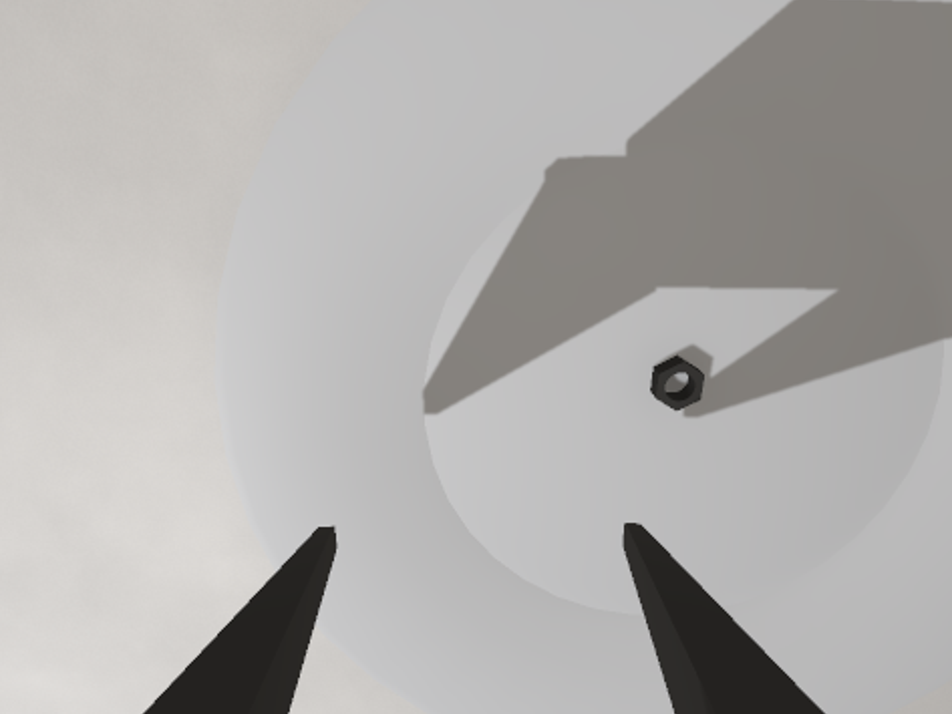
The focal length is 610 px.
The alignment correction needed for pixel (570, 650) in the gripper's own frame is 31 millimeters right and 71 millimeters down.
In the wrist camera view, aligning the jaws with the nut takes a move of 59 millimeters right and 22 millimeters up.
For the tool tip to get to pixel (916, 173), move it 112 millimeters right, 82 millimeters up and 38 millimeters forward.
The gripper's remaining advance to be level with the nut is 36 millimeters.
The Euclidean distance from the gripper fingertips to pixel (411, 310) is 64 millimeters.
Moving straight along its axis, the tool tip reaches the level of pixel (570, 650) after 33 millimeters.
